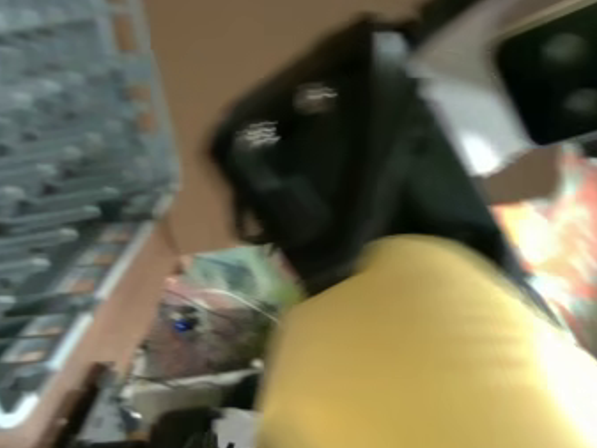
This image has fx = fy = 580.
Determine whether pixel column 433, row 124 or pixel column 339, row 259 is closer to the camera.
pixel column 339, row 259
Can you tell how far pixel column 155, row 362 is from the camera?
316.4 centimetres
Along the viewing direction, how far away is pixel column 450, row 135?
18.4 centimetres
Quick one: depth of pixel column 388, row 52?
15.5 centimetres
how far away is pixel column 473, row 48 from the camera in this shot
17.6 centimetres
Find the depth of pixel column 174, row 257.
97.3 centimetres
